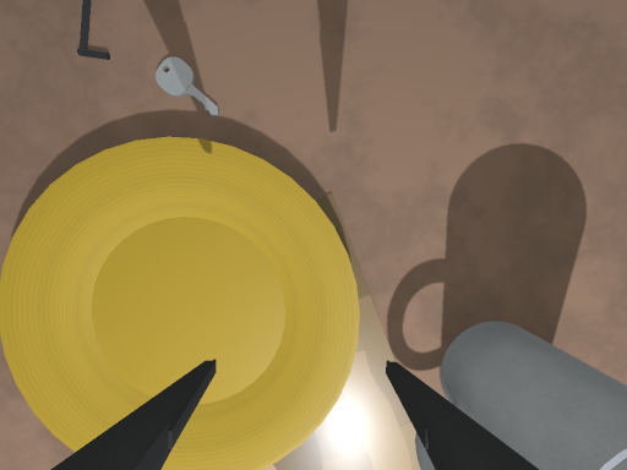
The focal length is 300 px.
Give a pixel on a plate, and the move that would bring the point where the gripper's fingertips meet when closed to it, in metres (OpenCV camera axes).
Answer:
[179,296], offset (-0.085, -0.007, 0.089)

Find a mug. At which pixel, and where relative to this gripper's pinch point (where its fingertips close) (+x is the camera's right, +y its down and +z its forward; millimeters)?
(535, 399), offset (106, 28, 28)

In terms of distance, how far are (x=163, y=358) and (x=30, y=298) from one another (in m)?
0.089

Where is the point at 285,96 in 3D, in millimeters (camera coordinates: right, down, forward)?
(-18, -90, 194)

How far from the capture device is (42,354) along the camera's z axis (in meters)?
0.191

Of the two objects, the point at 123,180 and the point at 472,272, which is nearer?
the point at 123,180

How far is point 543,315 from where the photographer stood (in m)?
0.209

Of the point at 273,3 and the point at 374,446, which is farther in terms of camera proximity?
the point at 374,446

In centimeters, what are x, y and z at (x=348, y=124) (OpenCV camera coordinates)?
(2.3, -7.3, 19.6)

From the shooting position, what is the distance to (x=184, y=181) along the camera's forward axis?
185mm

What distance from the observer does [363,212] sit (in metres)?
0.201

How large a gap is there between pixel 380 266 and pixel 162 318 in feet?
0.493

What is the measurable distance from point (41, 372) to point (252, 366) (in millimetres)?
133

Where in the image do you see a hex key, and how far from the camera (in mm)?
(85,34), 186 mm

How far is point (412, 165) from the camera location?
0.199 meters

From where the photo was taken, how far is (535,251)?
0.205 metres

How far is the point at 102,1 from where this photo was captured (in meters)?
0.188

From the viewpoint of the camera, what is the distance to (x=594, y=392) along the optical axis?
127 millimetres

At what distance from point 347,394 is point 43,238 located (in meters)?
0.220
